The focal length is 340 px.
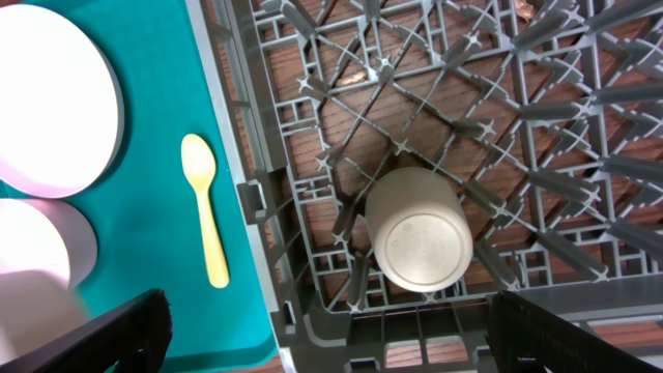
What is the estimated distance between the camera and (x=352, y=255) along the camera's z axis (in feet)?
1.029

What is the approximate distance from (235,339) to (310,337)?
0.130 m

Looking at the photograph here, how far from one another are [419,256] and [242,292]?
0.227m

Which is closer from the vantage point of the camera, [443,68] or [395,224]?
[395,224]

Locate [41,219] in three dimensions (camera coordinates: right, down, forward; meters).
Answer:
(-0.285, 0.034, 0.331)

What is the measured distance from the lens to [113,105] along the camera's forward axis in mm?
334

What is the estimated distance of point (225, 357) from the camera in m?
0.369

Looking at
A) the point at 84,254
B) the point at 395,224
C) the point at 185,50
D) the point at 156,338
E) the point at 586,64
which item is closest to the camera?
the point at 156,338

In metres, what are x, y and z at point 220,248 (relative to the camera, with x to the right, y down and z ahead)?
(-0.110, 0.065, 0.342)

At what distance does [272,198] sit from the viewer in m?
0.267

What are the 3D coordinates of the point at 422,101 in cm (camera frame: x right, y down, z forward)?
(7.8, -7.0, 27.9)

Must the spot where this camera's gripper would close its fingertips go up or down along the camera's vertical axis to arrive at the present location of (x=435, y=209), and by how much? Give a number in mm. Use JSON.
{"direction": "up", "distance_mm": 21}

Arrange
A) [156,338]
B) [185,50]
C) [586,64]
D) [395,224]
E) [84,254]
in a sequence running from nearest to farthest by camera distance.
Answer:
[156,338] < [395,224] < [586,64] < [185,50] < [84,254]

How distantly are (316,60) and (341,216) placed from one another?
13.4cm

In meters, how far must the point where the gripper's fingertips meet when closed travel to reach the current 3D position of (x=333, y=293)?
0.247

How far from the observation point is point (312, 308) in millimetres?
302

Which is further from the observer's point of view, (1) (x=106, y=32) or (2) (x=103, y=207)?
(2) (x=103, y=207)

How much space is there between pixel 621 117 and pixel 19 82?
564mm

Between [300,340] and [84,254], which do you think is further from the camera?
[84,254]

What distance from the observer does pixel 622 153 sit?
10.65 inches

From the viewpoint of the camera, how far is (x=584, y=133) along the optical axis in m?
0.248

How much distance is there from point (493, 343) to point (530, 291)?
0.783ft

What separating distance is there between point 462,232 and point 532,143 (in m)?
0.136

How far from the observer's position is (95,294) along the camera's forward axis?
0.389m

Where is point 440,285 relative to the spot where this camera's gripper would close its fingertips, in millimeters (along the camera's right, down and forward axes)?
(66, 24, 102)

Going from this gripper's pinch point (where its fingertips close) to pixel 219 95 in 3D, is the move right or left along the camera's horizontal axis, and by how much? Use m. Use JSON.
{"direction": "left", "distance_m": 0.071}

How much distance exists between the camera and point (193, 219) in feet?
1.141
